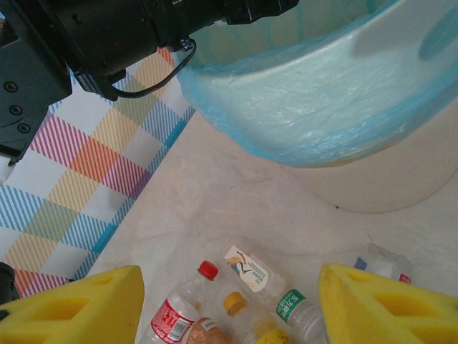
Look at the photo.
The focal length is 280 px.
**Suppose the red label seen at [169, 325] stays put and the gripper edges left from the camera's view. Does the gap between them shrink?**
Yes.

**If objects in the photo were listed from top to bottom, which of the red label seen at [169, 325] or the white label seen at [248, 270] would come earlier?**
The white label.

**If something is placed just left of the white label seen at [248, 270] in the picture, is it on the side of the white label seen at [248, 270] that faces the red label seen at [169, 325]?**
Yes.

